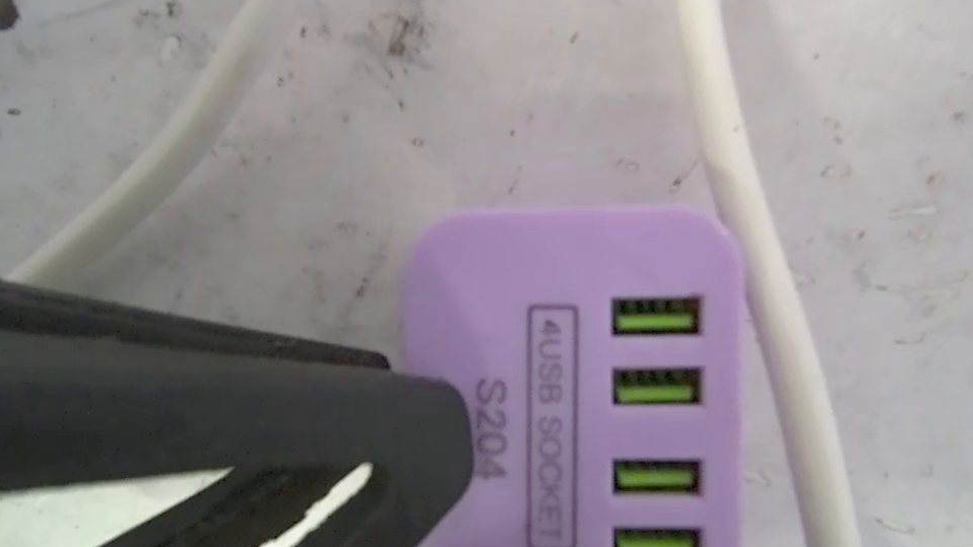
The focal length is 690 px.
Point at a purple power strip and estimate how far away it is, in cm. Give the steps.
Position in the image: (521, 284)
Edge pixels: (457, 503), (739, 505)
Size in the image = √((739 - 457)² + (505 - 503)²) = 282 px
Real size ≈ 4.0 cm
Depth = focal length × real size / size in the image = 690 × 4.0 / 282 = 9.8 cm
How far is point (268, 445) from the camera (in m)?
0.075
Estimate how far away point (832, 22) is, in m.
0.122
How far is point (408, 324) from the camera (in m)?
0.099
